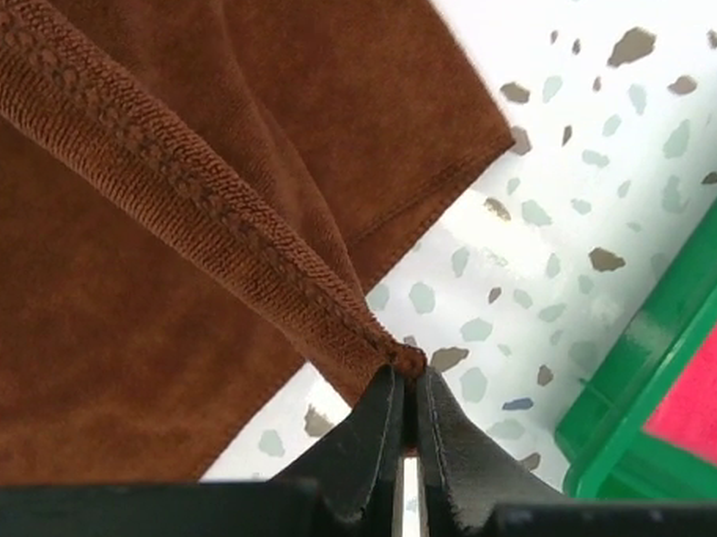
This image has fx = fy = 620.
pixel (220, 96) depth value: 0.255 meters
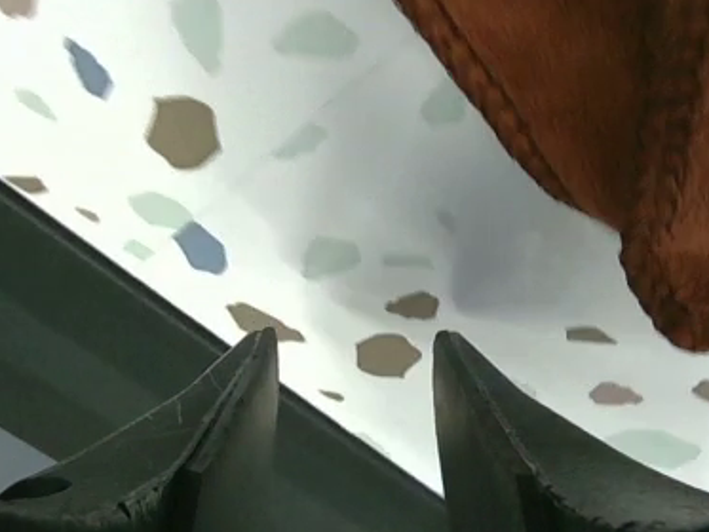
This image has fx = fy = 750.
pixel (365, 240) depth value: 0.151 meters
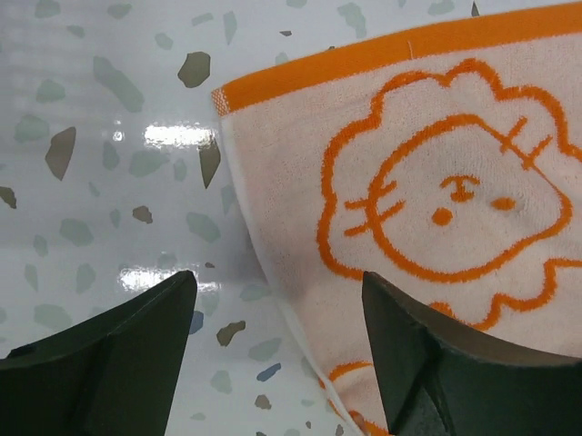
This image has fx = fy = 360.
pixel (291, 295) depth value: 0.200 meters
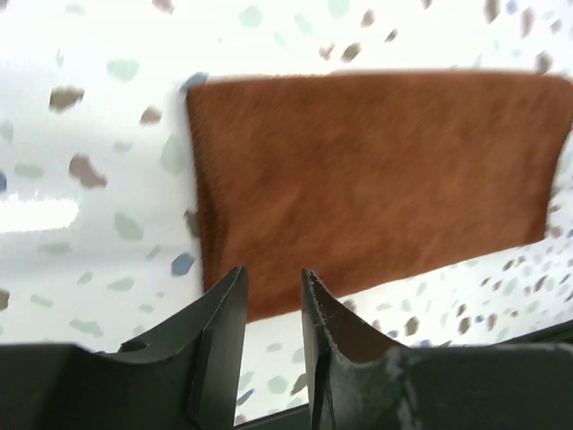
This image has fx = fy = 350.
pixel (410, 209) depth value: 0.262 meters
